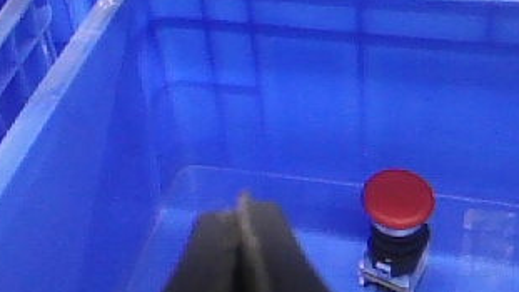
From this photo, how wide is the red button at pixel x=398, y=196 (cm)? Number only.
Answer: 3.8
